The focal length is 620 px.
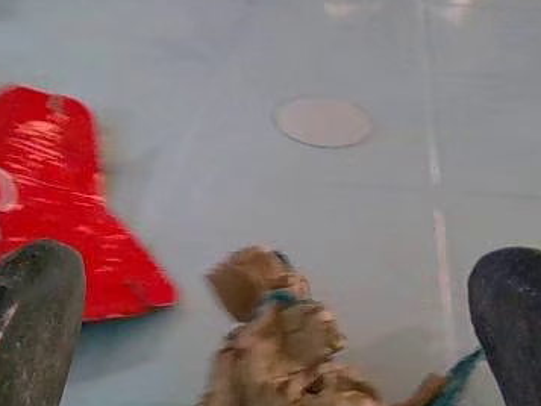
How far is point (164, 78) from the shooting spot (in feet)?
1.106

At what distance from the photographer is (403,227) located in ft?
0.835

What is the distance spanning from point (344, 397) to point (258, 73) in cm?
23.9

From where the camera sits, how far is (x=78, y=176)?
23.2cm

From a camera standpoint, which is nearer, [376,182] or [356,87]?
[376,182]

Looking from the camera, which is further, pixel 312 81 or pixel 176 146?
pixel 312 81

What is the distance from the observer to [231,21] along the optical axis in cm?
40.6

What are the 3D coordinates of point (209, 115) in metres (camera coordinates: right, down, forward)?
(-0.031, -0.044, 0.309)

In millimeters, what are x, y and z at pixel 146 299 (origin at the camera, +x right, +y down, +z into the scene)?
(-40, 31, 195)

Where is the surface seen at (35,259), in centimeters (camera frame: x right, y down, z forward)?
(-3.2, 0.8, 8.2)

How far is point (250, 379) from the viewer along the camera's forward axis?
0.139 m

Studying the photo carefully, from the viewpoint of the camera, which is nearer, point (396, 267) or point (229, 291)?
point (229, 291)

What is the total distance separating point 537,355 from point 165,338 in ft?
0.423

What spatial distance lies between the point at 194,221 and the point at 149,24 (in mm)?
197

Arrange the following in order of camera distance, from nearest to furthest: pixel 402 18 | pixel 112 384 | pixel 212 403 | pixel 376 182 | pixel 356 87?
pixel 212 403 < pixel 112 384 < pixel 376 182 < pixel 356 87 < pixel 402 18

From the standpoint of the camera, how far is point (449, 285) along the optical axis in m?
0.230

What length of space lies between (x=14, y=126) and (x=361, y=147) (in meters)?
0.156

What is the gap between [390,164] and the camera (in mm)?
291

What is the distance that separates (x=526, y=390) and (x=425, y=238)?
0.164 metres

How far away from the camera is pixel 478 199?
0.903ft

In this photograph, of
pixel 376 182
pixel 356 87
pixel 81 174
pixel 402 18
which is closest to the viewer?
pixel 81 174

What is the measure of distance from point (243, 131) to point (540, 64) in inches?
8.00

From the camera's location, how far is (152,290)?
200mm
